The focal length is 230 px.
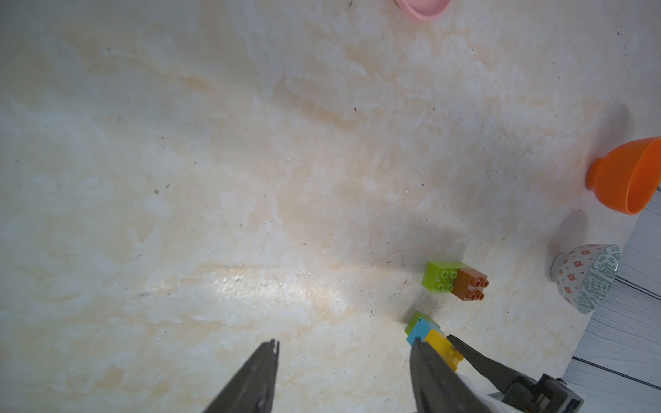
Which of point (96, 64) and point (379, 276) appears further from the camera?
point (379, 276)

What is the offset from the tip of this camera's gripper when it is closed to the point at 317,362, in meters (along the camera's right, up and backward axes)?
(-0.023, -0.101, -0.162)

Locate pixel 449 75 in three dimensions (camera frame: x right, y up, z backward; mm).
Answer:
(113, 133, -233)

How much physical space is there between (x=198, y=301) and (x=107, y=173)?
10.6cm

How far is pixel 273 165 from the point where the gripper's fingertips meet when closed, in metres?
0.14

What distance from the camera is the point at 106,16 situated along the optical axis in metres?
0.13

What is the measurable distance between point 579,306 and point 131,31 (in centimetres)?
63.0

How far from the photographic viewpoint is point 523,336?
0.44 metres

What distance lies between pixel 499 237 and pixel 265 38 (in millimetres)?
361

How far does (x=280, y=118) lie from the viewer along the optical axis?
0.18 m

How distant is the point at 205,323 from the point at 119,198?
0.11 metres

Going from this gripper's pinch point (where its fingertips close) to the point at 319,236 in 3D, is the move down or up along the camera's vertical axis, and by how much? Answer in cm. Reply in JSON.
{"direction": "up", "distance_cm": 3.3}

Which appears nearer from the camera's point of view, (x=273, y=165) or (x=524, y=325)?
(x=273, y=165)

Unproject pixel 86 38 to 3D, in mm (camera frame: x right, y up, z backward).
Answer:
(-142, 95, -132)

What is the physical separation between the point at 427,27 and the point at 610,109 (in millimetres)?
381

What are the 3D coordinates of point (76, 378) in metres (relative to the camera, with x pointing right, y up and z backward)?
(-0.194, -0.112, -0.171)

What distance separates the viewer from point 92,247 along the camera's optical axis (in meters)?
0.16

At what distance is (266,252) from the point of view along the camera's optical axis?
204 millimetres

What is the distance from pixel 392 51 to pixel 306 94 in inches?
3.48

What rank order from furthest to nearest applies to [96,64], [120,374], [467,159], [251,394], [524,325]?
[524,325] → [467,159] → [120,374] → [96,64] → [251,394]

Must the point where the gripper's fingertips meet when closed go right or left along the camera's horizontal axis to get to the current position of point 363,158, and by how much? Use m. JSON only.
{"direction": "right", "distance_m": 0.025}

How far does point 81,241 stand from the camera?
0.502ft

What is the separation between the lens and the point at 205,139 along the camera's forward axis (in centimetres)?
16.6

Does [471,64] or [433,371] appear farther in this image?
[471,64]

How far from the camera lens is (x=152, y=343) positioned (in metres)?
0.19

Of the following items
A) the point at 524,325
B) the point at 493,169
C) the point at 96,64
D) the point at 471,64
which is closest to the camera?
the point at 96,64

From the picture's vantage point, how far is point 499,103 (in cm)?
26.9
